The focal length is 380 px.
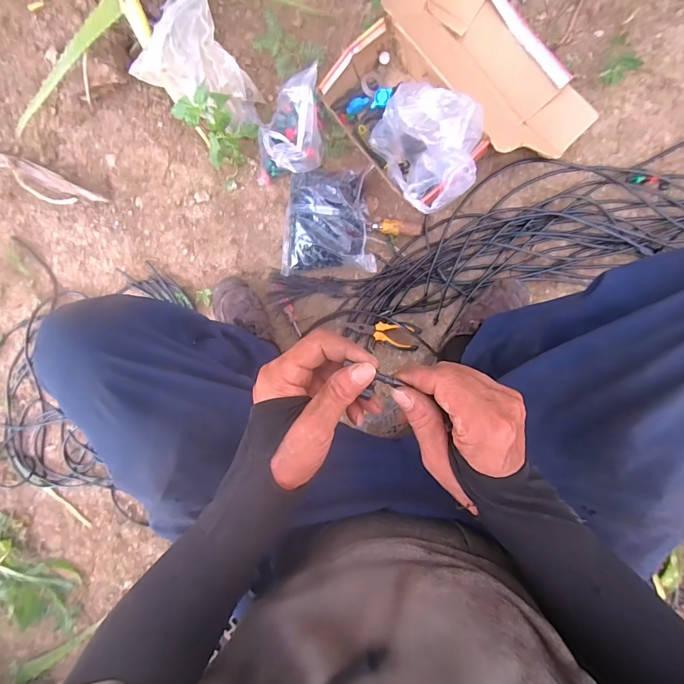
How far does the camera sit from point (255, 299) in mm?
773

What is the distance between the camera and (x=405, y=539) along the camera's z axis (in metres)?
0.328

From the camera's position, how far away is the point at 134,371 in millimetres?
339

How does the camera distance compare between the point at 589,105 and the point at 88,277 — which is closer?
the point at 589,105

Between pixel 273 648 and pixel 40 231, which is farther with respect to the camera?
pixel 40 231

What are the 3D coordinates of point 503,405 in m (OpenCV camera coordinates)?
(0.104, 0.041, 0.246)

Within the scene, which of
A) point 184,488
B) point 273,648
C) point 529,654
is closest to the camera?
point 529,654

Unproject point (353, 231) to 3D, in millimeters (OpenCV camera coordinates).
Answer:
(23, -217, 747)

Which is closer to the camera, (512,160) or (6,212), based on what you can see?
(512,160)

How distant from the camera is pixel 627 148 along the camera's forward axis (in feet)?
2.368

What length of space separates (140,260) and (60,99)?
1.242ft

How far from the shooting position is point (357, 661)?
0.244m

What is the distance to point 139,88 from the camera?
31.59 inches

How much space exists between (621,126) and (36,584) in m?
1.512

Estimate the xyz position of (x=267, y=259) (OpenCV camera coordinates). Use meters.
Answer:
(-0.156, -0.173, 0.806)

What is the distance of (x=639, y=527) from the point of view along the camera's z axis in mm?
331

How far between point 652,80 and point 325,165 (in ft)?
2.062

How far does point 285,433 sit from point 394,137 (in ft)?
2.114

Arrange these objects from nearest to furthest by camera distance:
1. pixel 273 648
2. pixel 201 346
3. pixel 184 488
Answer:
1. pixel 273 648
2. pixel 184 488
3. pixel 201 346

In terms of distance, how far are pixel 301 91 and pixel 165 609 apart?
0.729 meters

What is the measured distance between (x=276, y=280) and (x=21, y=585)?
2.874 ft

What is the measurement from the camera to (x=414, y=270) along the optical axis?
0.758 metres

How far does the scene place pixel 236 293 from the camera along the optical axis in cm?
76.3
